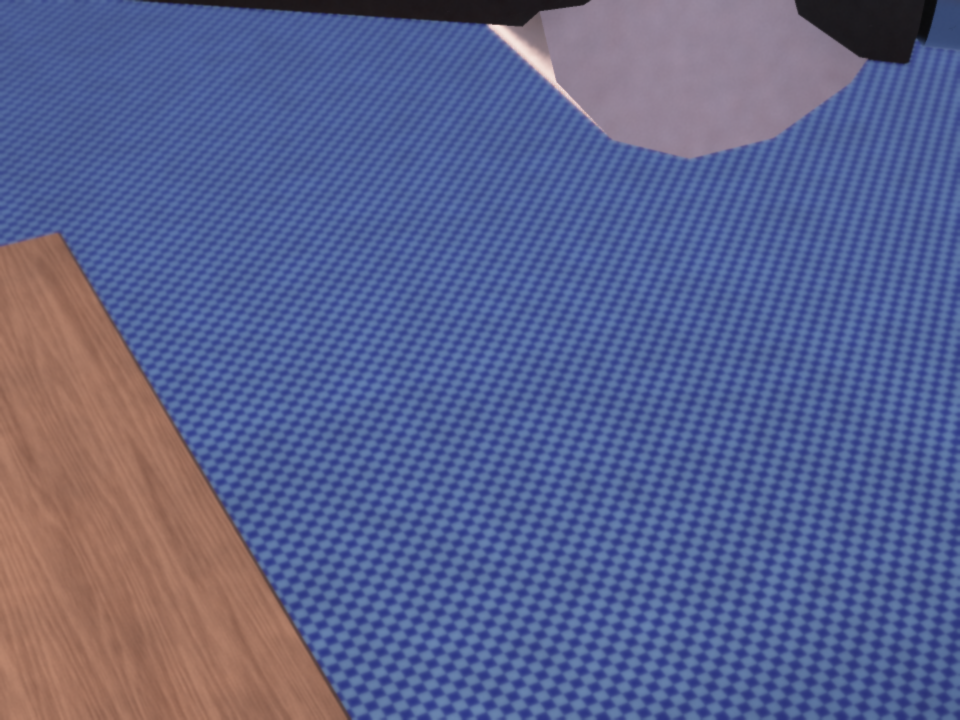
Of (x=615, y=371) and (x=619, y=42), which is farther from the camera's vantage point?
(x=615, y=371)

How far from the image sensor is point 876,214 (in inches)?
106.37

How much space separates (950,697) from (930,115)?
1332 millimetres

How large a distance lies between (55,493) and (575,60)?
15.00 inches

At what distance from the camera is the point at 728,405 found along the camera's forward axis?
2314 mm

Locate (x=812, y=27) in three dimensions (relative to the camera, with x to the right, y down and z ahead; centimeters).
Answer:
(7.4, -7.4, 40.1)

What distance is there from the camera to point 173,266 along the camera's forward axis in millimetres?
2608

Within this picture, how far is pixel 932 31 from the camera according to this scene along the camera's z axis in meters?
0.403

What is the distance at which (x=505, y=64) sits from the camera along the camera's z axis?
10.295 feet

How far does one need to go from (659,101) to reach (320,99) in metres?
2.688

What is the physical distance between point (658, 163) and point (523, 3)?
251.0 cm

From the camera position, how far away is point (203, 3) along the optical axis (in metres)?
0.293

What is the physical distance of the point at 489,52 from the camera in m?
3.178

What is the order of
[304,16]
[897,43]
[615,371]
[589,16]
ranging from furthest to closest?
[304,16], [615,371], [897,43], [589,16]

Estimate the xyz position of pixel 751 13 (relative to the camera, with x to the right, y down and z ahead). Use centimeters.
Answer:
(5.9, -7.5, 39.2)

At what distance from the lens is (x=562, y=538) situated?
2.105 metres

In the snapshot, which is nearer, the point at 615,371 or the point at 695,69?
the point at 695,69

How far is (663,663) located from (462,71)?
4.781 feet

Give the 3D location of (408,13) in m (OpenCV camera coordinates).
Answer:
(-0.013, -0.065, 0.341)

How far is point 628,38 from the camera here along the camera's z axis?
382 mm

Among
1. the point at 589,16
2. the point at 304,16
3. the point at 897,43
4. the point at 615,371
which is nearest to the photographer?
the point at 589,16

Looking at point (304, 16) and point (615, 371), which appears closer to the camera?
point (615, 371)

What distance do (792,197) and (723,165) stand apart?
0.455 ft
